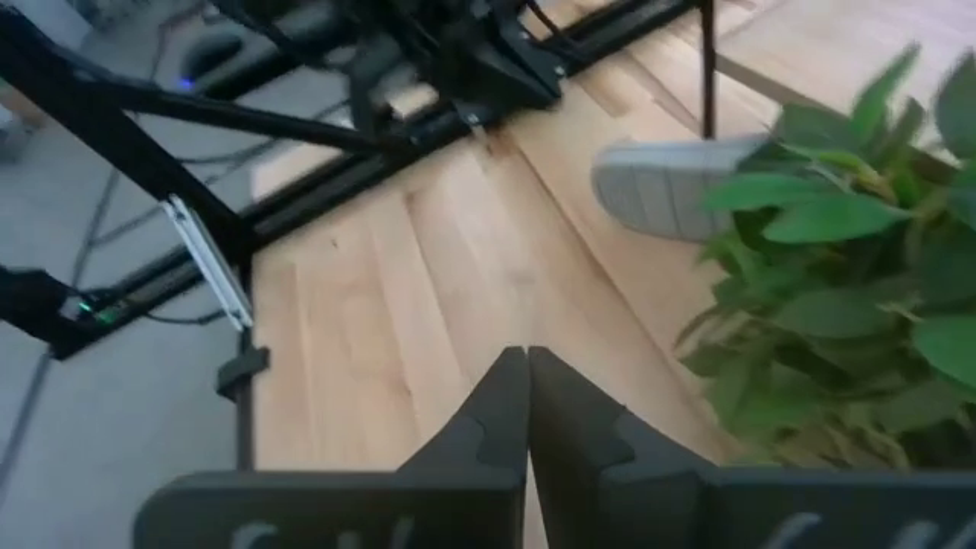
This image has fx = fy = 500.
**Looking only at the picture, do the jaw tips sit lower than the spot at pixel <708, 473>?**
No.

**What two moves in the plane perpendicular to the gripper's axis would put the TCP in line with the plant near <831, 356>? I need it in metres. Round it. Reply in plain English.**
To center the plant near <831, 356> on the tool axis, the gripper moves 0.11 m right and 0.03 m down.

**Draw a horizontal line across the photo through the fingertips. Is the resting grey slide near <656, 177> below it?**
No.

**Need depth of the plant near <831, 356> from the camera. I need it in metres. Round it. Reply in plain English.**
Its depth is about 0.17 m.

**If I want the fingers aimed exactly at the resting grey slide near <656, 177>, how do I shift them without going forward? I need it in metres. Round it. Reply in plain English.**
0.11 m right and 0.00 m up, then it's aligned.

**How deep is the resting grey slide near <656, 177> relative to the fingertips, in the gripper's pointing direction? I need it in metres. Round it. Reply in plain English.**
0.24 m along the approach axis.

